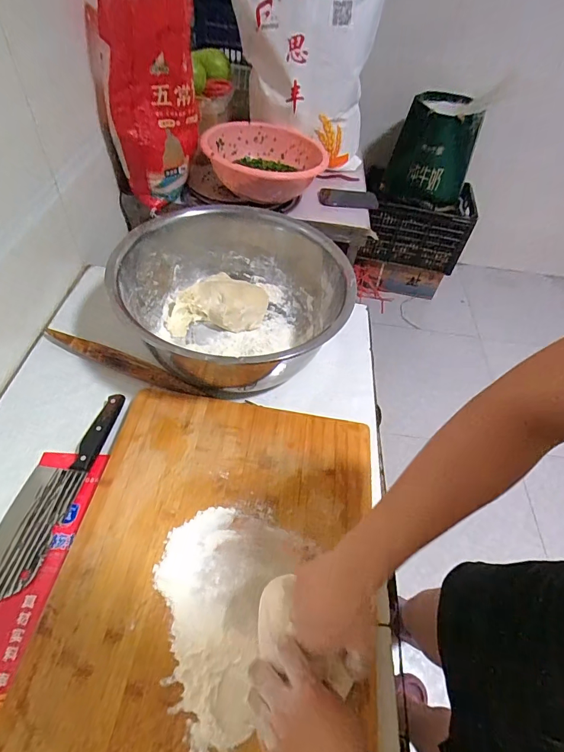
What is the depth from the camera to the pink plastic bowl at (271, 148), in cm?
97.3
